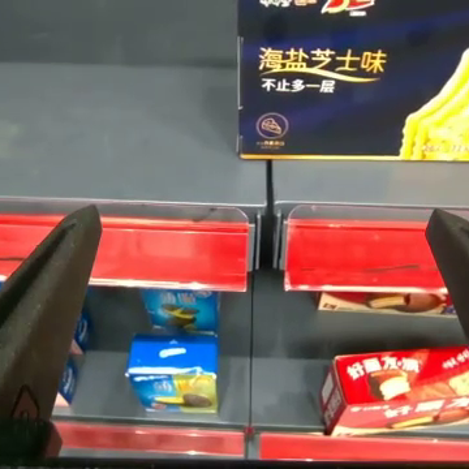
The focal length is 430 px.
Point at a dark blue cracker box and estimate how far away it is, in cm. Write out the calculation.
Location: (173, 360)
Endpoints: (127, 373), (216, 373)
Size in the image = 216 − 127 = 89 px
True size ≈ 9.3 cm
Distance from the camera = focal length × true size / size in the image = 430 × 9.3 / 89 = 44.9 cm
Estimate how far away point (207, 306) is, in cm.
54.7
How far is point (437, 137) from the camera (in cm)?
22.3
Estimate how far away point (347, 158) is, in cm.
23.8
